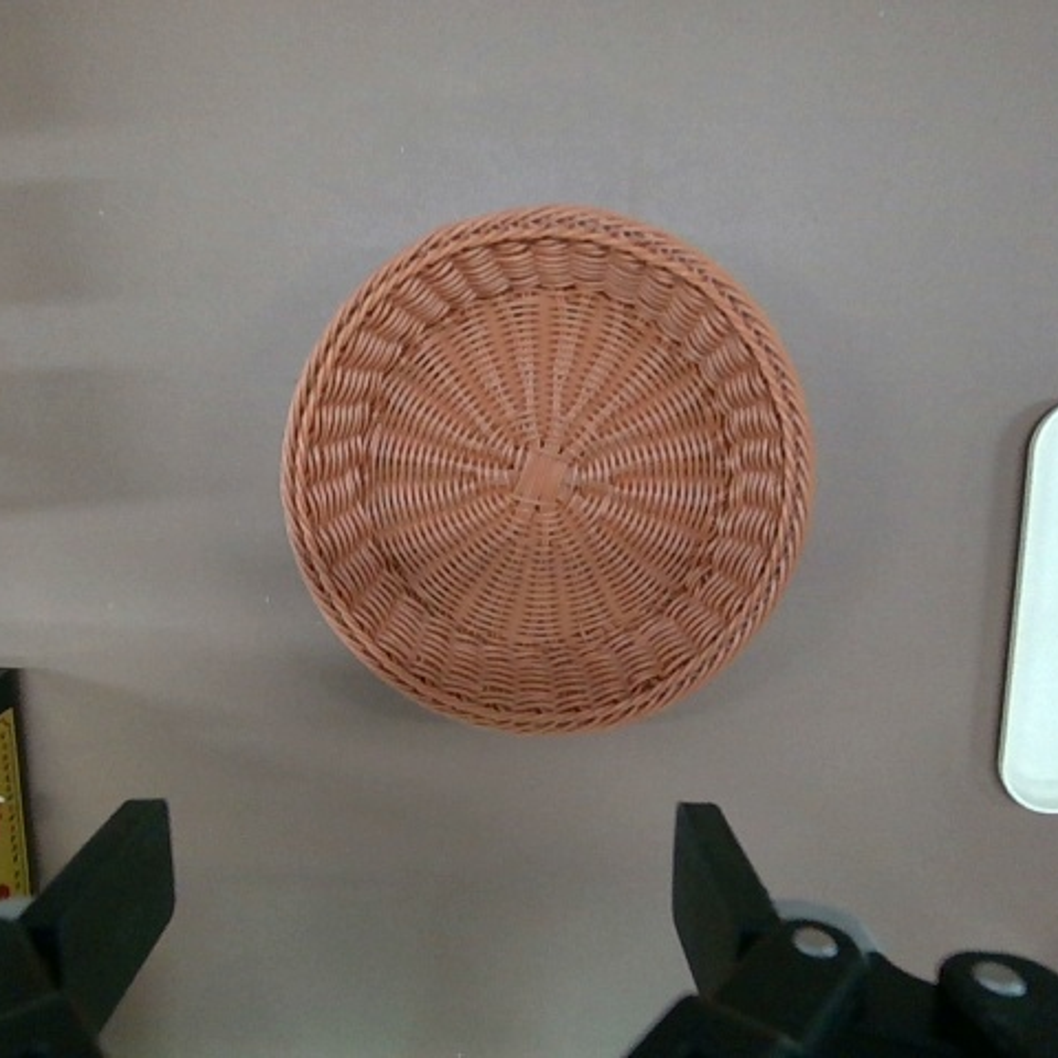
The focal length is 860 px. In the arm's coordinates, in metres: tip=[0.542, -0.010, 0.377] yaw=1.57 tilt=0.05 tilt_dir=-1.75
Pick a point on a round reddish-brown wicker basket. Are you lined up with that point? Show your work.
Round reddish-brown wicker basket: at (547, 452)
Where the gripper would land: (501, 533)
Offset right in the picture ≈ 0.028 m
Offset up in the picture ≈ 0.049 m
Picture right, in the arm's axes = (cos(yaw), sin(yaw)) = (cos(1.57), sin(1.57)) = (0.001, 1.000)
Picture up, in the arm's axes = (-sin(yaw), cos(yaw)) = (-1.000, 0.001)
Move = offset right × picture right + offset up × picture up = 0.028 × (0.001, 1.000) + 0.049 × (-1.000, 0.001) = (-0.049, 0.028) m
New position = tip + move = (0.542, -0.010) + (-0.049, 0.028) = (0.493, 0.018) m
Distance to move = √((-0.049)² + 0.028²) = 0.056 m
Lined up (within 0.02 m)? 0.056 ≥ 0.02, so no
